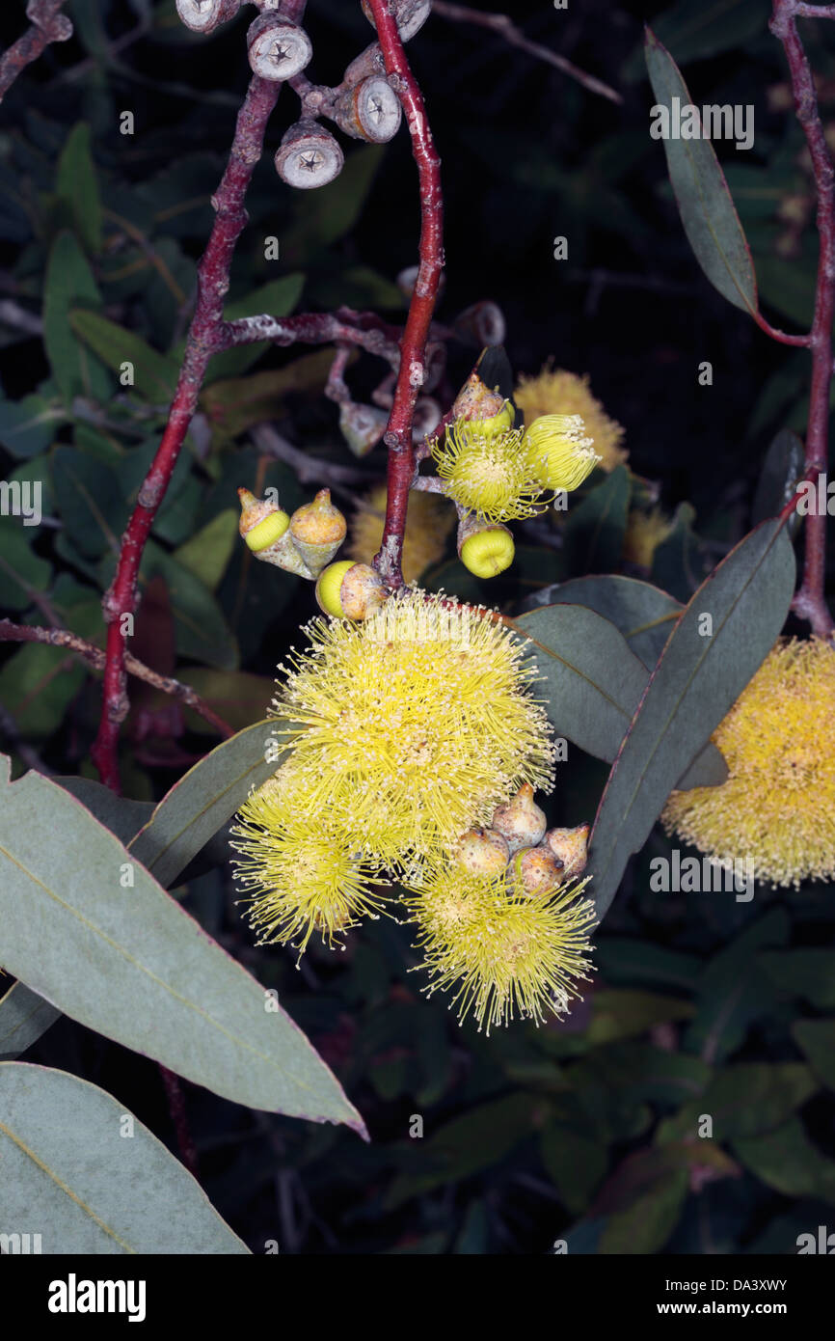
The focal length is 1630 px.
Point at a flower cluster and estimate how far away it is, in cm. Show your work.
Pixel: (415, 800)
Opposite edges: (346, 622), (498, 1021)
Apparent span = sqrt((498 - 346)^2 + (1021 - 622)^2) = 427 px
Physical span ≈ 9.0 cm
Distance from the camera = focal length * physical span / apparent span = 1630 * 9.0 / 427 = 34.4 cm
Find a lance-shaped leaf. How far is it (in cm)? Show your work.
Pixel: (691, 694)
Opposite edges: (598, 916), (780, 522)
Apparent span = sqrt((780 - 598)^2 + (916 - 522)^2) = 434 px
Physical span ≈ 9.5 cm
Distance from the camera = focal length * physical span / apparent span = 1630 * 9.5 / 434 = 35.7 cm
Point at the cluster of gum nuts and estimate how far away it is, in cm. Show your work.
Pixel: (525, 849)
Opposite edges: (459, 839), (586, 857)
Apparent span = sqrt((586 - 459)^2 + (857 - 839)^2) = 128 px
Physical span ≈ 2.7 cm
Distance from the camera = focal length * physical span / apparent span = 1630 * 2.7 / 128 = 34.4 cm
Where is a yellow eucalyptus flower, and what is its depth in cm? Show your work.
Pixel: (413, 723)
Opposite edges: (292, 752), (531, 697)
Apparent span = sqrt((531 - 292)^2 + (752 - 697)^2) = 245 px
Physical span ≈ 5.1 cm
Distance from the camera = focal length * physical span / apparent span = 1630 * 5.1 / 245 = 33.9 cm
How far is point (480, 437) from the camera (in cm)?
34.1
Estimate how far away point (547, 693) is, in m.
0.365
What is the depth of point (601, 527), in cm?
43.7
